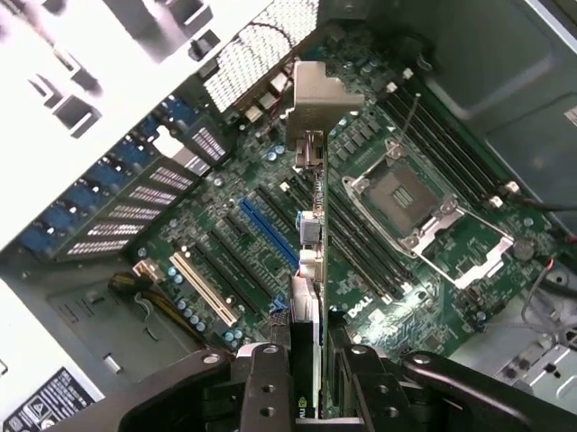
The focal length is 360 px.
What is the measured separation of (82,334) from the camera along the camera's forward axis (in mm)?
219

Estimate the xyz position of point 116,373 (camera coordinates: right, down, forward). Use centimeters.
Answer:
(-10.6, 9.5, 21.8)

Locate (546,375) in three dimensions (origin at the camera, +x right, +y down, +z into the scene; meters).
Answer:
(0.190, 0.114, 0.258)

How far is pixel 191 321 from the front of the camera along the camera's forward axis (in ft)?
1.09

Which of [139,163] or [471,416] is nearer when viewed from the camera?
[471,416]

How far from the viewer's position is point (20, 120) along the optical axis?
0.36 m

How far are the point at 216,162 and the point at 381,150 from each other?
158 mm

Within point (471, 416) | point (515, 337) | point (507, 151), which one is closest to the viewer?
point (471, 416)

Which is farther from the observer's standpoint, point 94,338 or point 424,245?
point 424,245

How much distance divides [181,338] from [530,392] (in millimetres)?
281

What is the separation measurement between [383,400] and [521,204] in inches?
12.05

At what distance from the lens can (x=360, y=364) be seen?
10.0cm

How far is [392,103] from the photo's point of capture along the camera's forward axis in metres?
0.34

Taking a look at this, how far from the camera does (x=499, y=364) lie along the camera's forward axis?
34.7 cm

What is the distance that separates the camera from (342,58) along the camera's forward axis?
34.4 centimetres

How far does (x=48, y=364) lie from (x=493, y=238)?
36.5 centimetres

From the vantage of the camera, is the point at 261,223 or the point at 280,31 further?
the point at 261,223

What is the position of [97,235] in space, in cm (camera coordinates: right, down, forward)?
(-14.3, 1.1, 26.5)

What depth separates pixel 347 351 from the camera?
0.11 meters

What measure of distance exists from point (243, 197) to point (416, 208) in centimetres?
16.4

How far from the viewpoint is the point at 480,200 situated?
0.33 metres

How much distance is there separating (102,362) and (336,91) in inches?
8.17

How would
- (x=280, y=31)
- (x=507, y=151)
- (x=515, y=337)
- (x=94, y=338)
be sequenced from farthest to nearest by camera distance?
(x=515, y=337) → (x=507, y=151) → (x=280, y=31) → (x=94, y=338)
